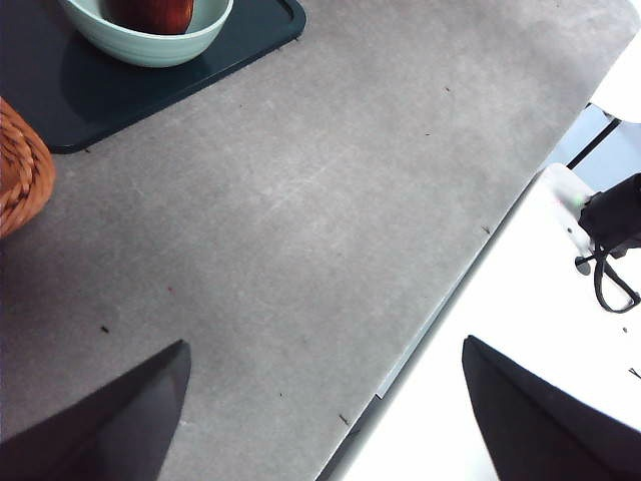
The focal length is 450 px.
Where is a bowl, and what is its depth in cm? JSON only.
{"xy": [134, 47], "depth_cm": 29.5}
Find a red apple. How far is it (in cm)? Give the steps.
Location: (163, 17)
Edges: (108, 17), (190, 17)
Size in the image = 190 - 108 = 82 px
Physical size ≈ 6.1 cm
Distance = focal length · physical size / size in the image = 450 · 6.1 / 82 = 33.5 cm
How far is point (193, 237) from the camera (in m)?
0.309
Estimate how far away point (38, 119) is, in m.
0.295
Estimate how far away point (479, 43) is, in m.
0.529
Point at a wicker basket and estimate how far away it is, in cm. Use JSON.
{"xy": [27, 170], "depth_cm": 22.5}
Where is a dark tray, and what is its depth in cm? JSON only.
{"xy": [74, 92], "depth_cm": 31.3}
